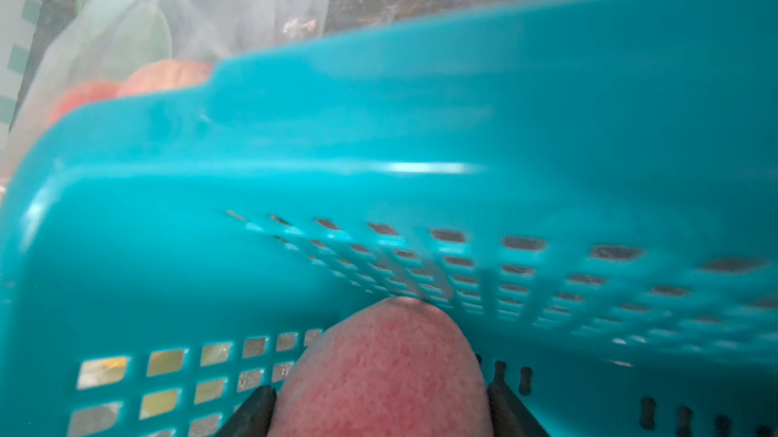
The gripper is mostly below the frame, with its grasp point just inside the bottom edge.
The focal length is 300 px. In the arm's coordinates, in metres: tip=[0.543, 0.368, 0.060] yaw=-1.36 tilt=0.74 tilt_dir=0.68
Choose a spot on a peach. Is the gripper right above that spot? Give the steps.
Peach: pixel (379, 427)
Where the gripper would land: (382, 411)
Error right in the picture ≈ 0.010 m
Error up in the picture ≈ 0.006 m (measured in the arm's xy plane; from this camera angle, the point appears below the landing spot)
Picture right, in the arm's axes = (cos(yaw), sin(yaw)) = (cos(-1.36), sin(-1.36)) = (0.209, -0.978)
Picture up, in the arm's axes = (-sin(yaw), cos(yaw)) = (0.978, 0.209)
Move = error right × picture right + error up × picture up = 0.010 × (0.209, -0.978) + 0.006 × (0.978, 0.209) = (0.008, -0.009) m
Target = tip + move = (0.543, 0.368) + (0.008, -0.009) = (0.551, 0.359) m
Length of the move = √(0.008² + (-0.009)²) = 0.012 m
Lined up (within 0.02 m)? 0.012 < 0.02, so yes
